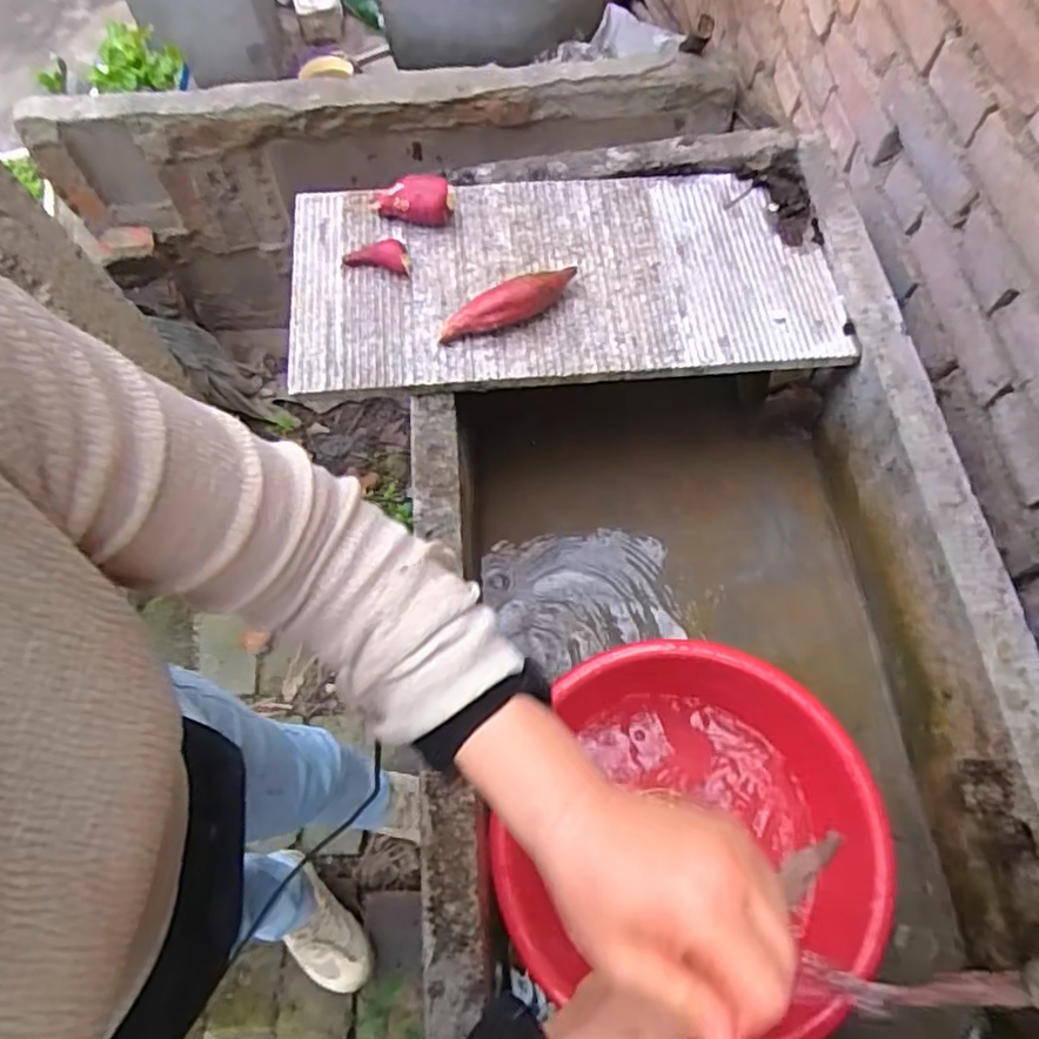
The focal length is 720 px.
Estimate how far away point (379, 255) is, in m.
0.774
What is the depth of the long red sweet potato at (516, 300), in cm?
75.3
